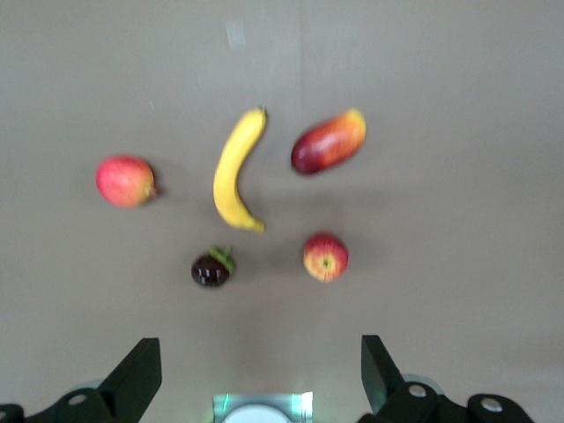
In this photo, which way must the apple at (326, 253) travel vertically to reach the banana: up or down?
up

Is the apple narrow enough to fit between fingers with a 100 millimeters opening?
yes

